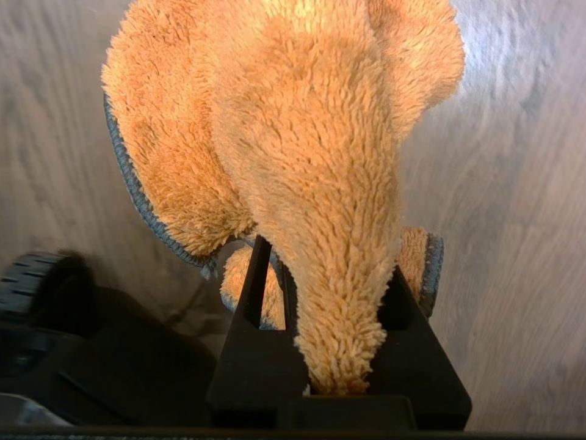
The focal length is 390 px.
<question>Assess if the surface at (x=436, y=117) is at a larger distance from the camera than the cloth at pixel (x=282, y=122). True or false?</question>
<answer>True.</answer>
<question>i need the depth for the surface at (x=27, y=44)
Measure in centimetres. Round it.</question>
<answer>43 cm or so.</answer>
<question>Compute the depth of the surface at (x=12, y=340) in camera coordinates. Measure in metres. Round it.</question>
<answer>Close to 0.38 m.</answer>
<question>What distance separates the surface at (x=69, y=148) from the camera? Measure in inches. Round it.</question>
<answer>That's 19 in.</answer>
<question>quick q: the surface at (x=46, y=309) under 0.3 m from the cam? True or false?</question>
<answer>False.</answer>
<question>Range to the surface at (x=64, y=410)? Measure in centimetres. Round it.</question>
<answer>Its depth is about 33 cm.</answer>
